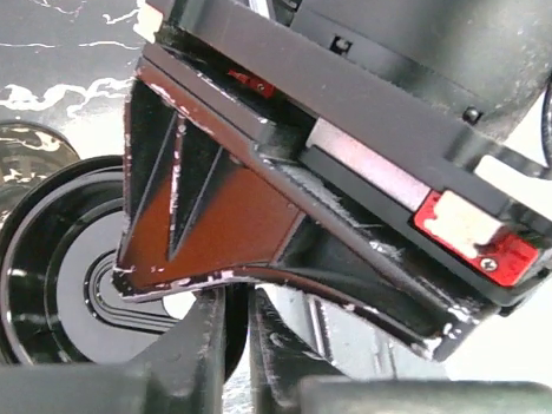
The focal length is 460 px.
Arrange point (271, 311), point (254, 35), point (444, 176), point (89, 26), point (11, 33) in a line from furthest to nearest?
point (89, 26), point (11, 33), point (271, 311), point (254, 35), point (444, 176)

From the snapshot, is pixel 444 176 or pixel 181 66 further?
pixel 181 66

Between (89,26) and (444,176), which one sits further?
(89,26)

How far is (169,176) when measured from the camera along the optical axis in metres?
0.129

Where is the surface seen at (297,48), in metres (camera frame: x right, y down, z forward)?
(0.004, -0.028, 0.085)

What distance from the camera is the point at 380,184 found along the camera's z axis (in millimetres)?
82

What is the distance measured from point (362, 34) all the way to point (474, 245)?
44mm

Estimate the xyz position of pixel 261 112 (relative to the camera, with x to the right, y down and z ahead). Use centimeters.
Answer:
(-0.3, -1.9, 9.4)

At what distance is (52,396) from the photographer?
0.102 feet

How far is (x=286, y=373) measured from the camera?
0.079 metres

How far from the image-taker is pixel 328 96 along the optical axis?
0.082m

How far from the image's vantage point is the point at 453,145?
0.069 meters

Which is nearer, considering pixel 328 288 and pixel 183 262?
pixel 328 288

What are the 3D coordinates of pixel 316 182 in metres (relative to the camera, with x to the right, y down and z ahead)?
(0.008, -0.005, 0.092)

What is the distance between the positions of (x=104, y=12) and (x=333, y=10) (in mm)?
427

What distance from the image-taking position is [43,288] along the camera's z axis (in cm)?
14.3

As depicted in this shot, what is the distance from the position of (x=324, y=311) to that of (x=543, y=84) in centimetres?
34.8

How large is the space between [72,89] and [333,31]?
1.237ft

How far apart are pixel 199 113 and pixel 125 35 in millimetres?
397

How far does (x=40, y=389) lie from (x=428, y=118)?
0.205 ft

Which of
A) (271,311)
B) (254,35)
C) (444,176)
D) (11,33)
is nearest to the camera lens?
(444,176)

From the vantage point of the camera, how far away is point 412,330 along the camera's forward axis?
0.073m

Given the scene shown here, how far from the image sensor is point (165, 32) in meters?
0.105
